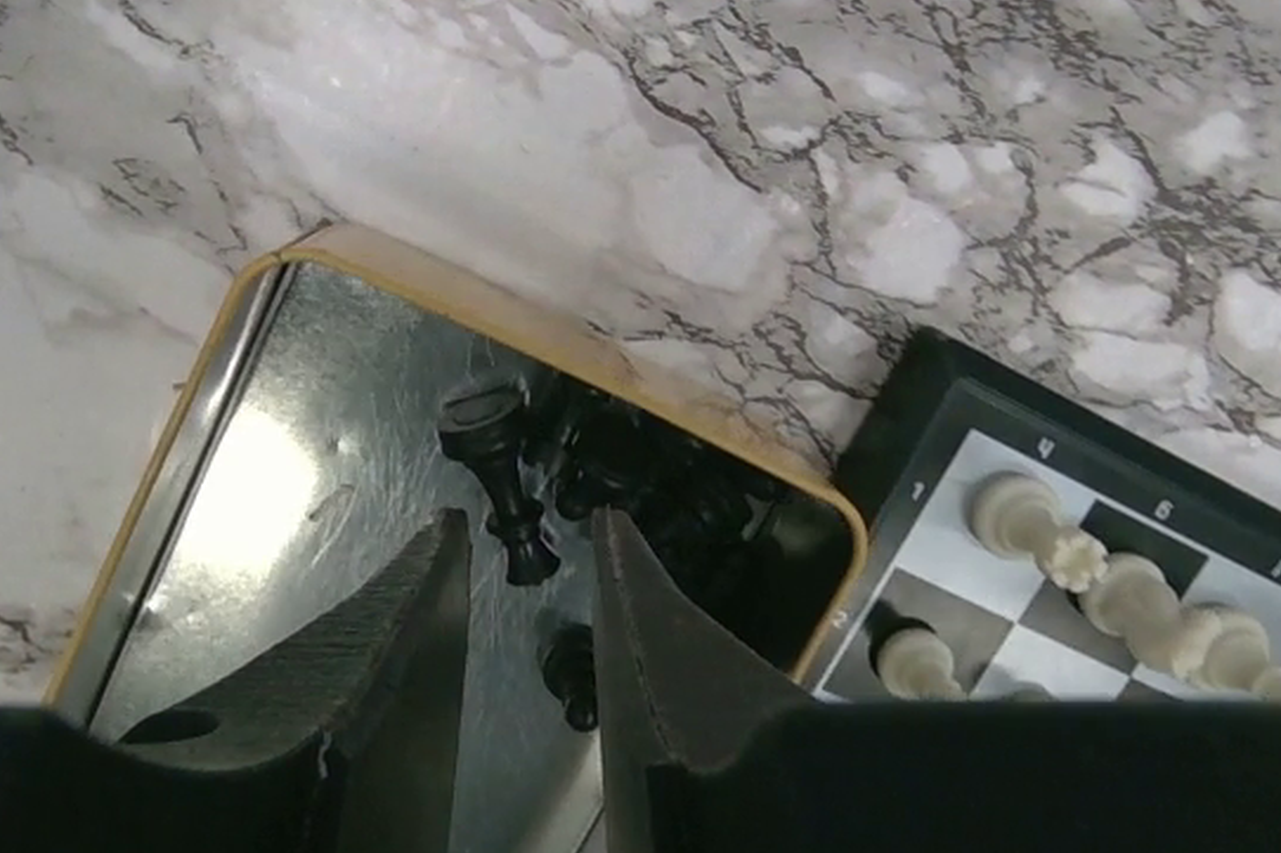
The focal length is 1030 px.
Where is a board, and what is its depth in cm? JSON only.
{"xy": [963, 424], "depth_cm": 20.7}
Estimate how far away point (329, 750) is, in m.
0.066
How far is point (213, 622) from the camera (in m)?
0.219
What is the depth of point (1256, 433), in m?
0.231
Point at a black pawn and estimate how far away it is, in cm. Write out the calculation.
Position in the image: (483, 419)
Edges: (475, 392), (516, 584)
Size in the image = sqrt((516 - 475)^2 + (584 - 392)^2) = 196 px
True size ≈ 4.1 cm
Depth = focal length * true size / size in the image = 1030 * 4.1 / 196 = 21.5 cm
